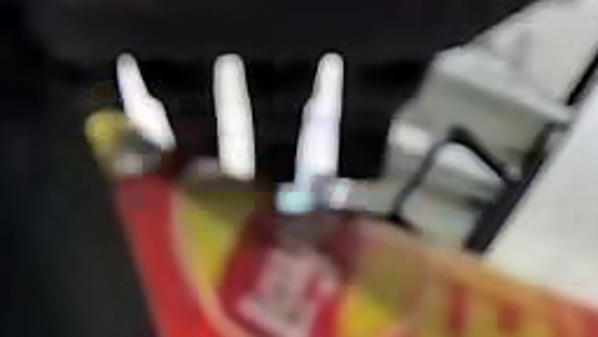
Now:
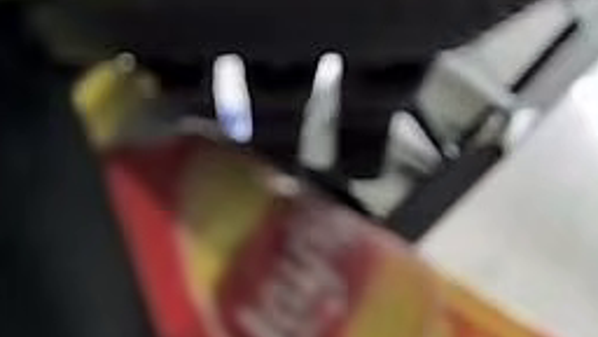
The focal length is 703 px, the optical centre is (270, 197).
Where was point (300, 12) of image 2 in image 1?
on the gripper
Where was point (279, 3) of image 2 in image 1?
on the gripper
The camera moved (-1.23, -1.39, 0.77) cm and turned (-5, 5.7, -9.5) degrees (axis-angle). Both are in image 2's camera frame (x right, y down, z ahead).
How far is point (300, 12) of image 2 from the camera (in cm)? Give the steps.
Same point in image 1: it moves with the camera, so can't triangulate
Depth ≈ 6.7 cm
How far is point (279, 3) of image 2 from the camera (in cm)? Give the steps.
Same point in image 1: it moves with the camera, so can't triangulate
Depth ≈ 6.5 cm
